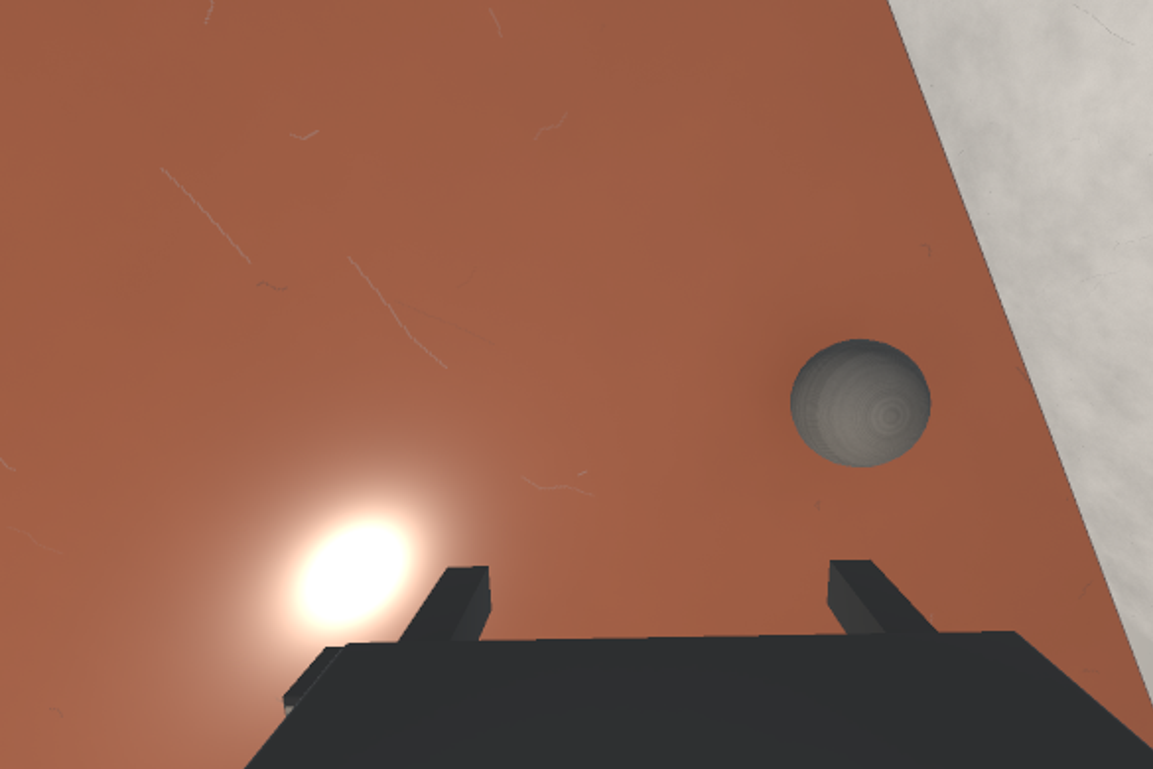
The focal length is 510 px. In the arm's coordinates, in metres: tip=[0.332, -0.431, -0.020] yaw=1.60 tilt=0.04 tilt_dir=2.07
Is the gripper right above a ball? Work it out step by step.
Ball: pixel (860, 403)
Going straight down, the gripper lands at: (640, 486)
Offset right in the picture ≈ 0.063 m
Offset up in the picture ≈ 0.038 m
Picture right, in the arm's axes = (cos(yaw), sin(yaw)) = (cos(1.60), sin(1.60)) = (-0.029, 1.000)
Picture up, in the arm's axes = (-sin(yaw), cos(yaw)) = (-1.000, -0.029)
Move = offset right * picture right + offset up * picture up = 0.063 * (-0.029, 1.000) + 0.038 * (-1.000, -0.029) = (-0.040, 0.062) m
New position = tip + move = (0.332, -0.431) + (-0.040, 0.062) = (0.292, -0.369) m
Length of the move = sqrt((-0.040)^2 + 0.062^2) = 0.074 m
Lined up (within 0.02 m)? 0.074 >= 0.02, so no
